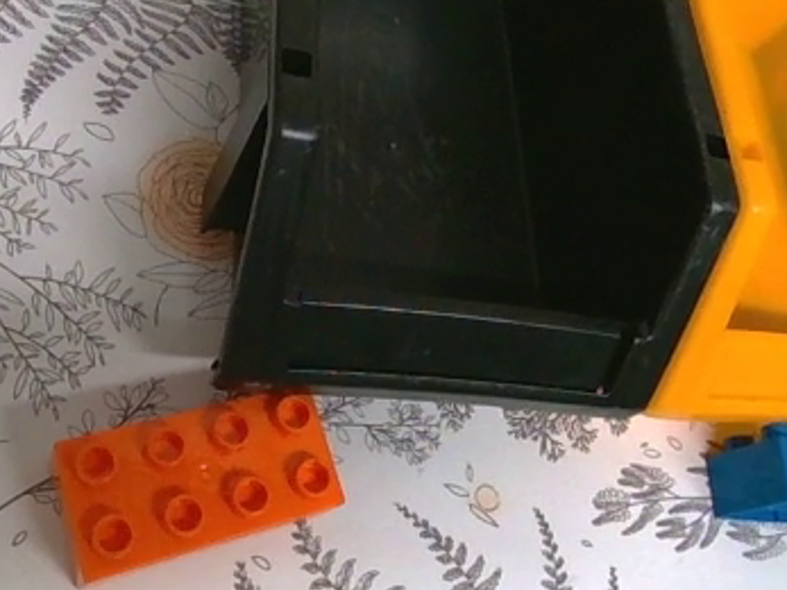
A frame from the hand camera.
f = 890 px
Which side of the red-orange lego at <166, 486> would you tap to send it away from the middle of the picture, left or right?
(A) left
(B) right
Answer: (B)
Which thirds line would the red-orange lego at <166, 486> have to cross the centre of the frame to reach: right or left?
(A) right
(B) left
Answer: (A)
